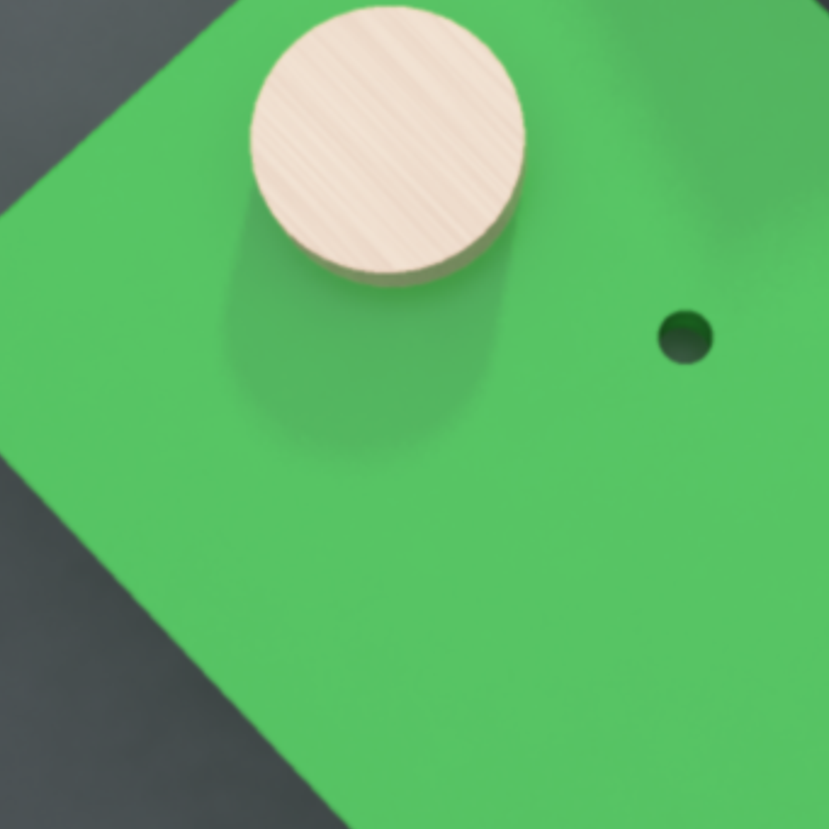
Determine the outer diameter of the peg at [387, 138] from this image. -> 4 cm
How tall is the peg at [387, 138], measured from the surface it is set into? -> 1 cm
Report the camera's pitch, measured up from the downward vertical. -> 11 deg
